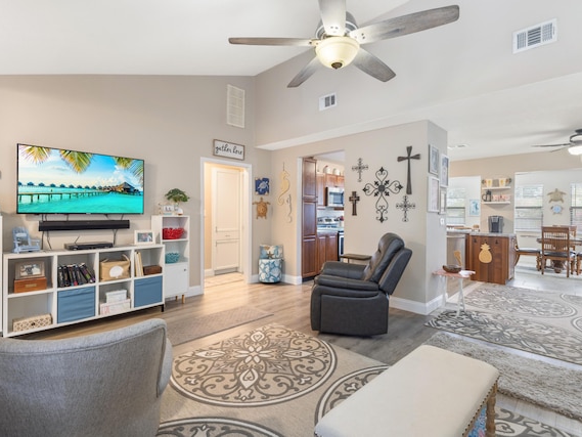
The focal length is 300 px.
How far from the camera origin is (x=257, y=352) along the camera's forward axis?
9.15 ft

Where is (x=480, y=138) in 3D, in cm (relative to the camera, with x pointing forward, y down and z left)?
(510, -134, -318)

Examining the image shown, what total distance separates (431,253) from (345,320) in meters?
1.67

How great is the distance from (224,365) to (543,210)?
30.9ft

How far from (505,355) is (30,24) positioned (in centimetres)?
494

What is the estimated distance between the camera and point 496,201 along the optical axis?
7.29 meters

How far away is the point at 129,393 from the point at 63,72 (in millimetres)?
3687

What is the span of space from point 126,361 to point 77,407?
0.72ft

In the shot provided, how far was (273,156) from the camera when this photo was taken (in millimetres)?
5859

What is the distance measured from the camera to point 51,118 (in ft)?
11.1

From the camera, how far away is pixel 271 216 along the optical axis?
5.86 metres

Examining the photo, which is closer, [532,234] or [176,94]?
[176,94]

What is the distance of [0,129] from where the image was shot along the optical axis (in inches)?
122

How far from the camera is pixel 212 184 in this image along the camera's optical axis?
624cm

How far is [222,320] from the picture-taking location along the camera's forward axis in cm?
363

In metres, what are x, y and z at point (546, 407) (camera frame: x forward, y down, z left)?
(2.01, 1.25, -1.69)

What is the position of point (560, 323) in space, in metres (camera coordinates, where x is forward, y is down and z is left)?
(3.53, 1.23, -3.13)

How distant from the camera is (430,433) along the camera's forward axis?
1150 millimetres

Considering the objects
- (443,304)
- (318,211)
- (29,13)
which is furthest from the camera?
(318,211)

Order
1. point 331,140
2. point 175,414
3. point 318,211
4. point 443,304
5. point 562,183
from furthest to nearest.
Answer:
point 562,183, point 318,211, point 331,140, point 443,304, point 175,414

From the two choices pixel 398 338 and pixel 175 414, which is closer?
pixel 175 414

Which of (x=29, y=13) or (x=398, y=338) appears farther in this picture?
(x=398, y=338)

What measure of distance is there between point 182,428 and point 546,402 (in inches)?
93.9
